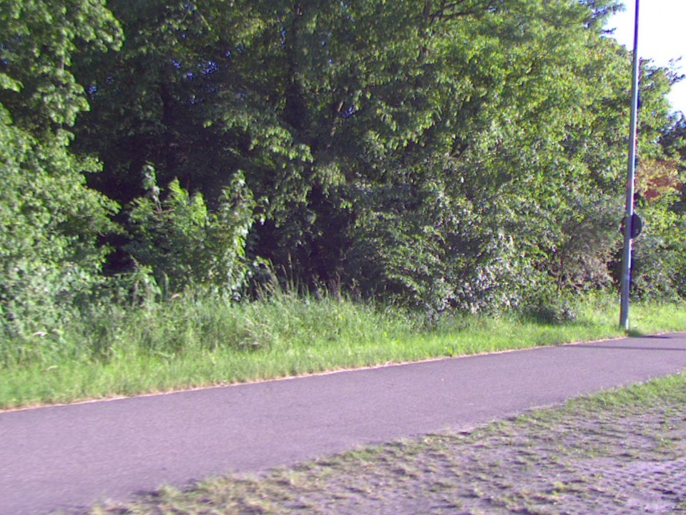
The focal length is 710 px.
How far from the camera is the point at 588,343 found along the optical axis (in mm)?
14122

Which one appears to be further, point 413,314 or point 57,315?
point 413,314

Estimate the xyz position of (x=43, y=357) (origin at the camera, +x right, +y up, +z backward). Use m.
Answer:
(-3.51, -1.13, -8.08)

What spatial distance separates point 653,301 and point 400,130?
407 inches

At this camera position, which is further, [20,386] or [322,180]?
[322,180]

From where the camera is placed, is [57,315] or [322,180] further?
[322,180]

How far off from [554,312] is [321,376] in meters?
9.45

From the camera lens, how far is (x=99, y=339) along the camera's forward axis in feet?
29.8

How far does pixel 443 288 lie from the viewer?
44.1 ft

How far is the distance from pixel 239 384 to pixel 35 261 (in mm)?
3753

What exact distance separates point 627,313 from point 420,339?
9.66 metres

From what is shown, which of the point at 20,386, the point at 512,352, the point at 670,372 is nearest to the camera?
the point at 20,386

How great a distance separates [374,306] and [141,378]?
5864 mm

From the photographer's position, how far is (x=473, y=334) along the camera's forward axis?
13.4 metres

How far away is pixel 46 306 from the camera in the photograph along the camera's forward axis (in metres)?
8.75

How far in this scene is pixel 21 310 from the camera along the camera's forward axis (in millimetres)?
8368

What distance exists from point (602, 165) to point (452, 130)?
20.6 ft

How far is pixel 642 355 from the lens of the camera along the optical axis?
41.3ft

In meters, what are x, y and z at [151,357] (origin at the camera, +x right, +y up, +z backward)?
(-2.47, -1.24, -8.95)

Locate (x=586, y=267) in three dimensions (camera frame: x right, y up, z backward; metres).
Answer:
(5.97, -0.25, -17.99)

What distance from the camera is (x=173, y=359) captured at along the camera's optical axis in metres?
8.94

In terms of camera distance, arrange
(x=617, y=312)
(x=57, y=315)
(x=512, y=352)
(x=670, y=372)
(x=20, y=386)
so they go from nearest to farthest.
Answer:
(x=20, y=386), (x=57, y=315), (x=670, y=372), (x=512, y=352), (x=617, y=312)

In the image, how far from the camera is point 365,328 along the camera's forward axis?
12.1 m
